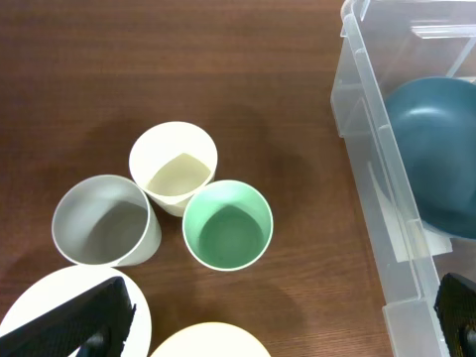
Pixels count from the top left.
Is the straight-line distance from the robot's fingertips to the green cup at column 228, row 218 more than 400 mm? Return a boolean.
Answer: false
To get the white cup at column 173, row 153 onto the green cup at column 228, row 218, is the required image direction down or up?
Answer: down
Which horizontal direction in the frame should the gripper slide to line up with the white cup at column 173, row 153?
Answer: left
